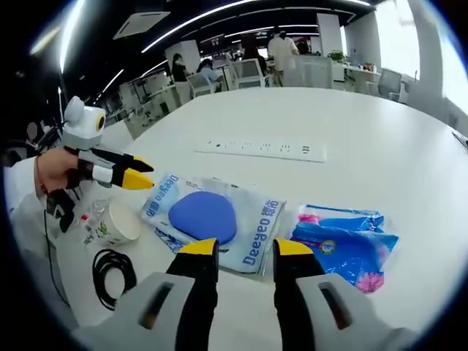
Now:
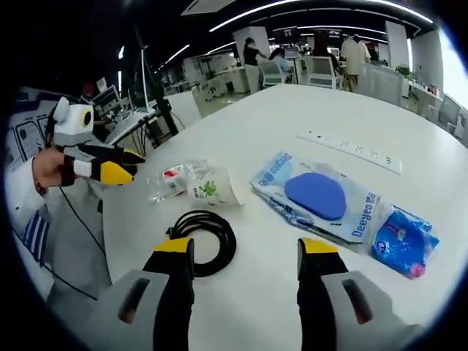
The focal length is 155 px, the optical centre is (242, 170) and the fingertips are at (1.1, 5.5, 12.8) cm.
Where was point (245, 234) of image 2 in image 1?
[141, 268]
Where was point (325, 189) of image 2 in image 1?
[211, 208]
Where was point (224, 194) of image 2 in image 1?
[113, 232]
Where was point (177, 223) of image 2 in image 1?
[94, 263]
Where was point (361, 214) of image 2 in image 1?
[254, 234]
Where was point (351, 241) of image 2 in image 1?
[242, 271]
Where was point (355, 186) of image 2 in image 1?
[250, 197]
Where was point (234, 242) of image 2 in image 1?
[134, 278]
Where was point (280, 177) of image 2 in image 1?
[165, 203]
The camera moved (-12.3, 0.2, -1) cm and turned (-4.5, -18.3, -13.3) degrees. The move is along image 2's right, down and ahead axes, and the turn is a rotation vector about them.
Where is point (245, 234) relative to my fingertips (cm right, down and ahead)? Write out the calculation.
Match in image 1: (141, 268)
Lens distortion: too large to triangulate
Estimated depth: about 21.8 cm
Right of the camera: about 0.4 cm
Down from the camera: about 9.7 cm
Offset = (right, down, depth) - fingertips = (0.4, 9.7, 21.8) - (1.1, 5.5, 12.8) = (-0.7, 4.2, 9.0) cm
Between the fingers? no
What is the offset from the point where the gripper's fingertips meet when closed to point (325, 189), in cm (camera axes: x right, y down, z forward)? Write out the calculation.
Match in image 1: (211, 208)
Lens distortion: too large to triangulate
Estimated depth: about 22.4 cm
Right of the camera: about 13.5 cm
Down from the camera: about 3.2 cm
Offset = (right, down, depth) - fingertips = (13.5, 3.2, 22.4) - (1.1, 5.5, 12.8) = (12.4, -2.3, 9.6) cm
Between the fingers? no
